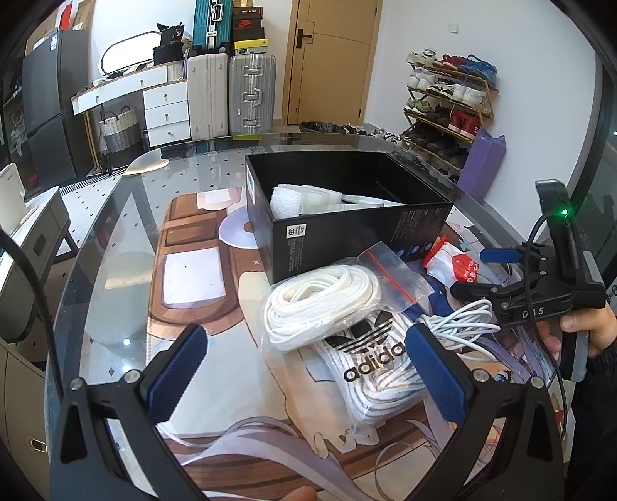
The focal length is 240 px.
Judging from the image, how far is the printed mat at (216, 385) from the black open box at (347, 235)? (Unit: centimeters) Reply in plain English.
About 14.1 cm.

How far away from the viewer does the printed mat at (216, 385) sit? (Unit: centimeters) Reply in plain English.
Roughly 13.1 cm.

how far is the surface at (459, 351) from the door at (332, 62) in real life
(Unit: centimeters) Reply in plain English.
It's about 257.3 cm.

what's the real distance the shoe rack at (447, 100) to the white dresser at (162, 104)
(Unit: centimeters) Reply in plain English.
Approximately 197.5 cm.

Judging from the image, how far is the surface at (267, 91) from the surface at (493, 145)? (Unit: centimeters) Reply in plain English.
Best guess: 156.0 cm.

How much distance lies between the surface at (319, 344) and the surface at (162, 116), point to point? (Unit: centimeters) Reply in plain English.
It's about 191.3 cm.

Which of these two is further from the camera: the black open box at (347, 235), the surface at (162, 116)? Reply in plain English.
My answer is the surface at (162, 116).

